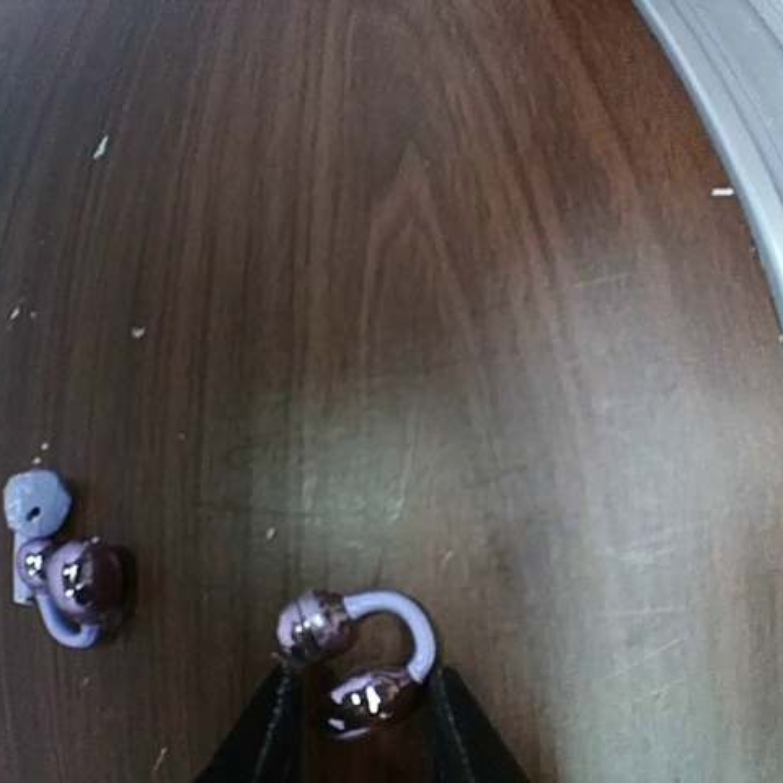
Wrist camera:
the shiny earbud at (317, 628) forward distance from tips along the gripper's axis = 0.9 cm
